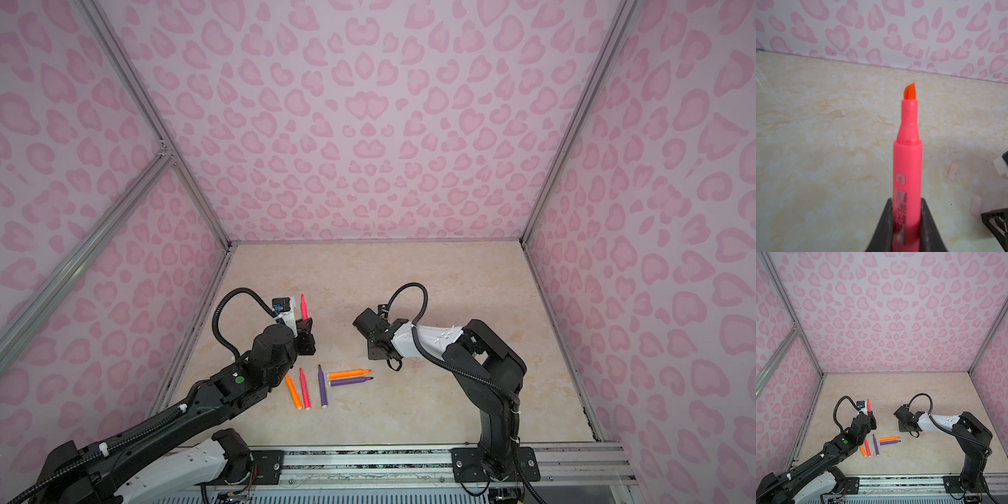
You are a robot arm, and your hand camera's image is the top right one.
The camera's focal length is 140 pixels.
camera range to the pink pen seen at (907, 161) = 0.065 m
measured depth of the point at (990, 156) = 0.319 m
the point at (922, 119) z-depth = 0.377 m
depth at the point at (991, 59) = 0.496 m
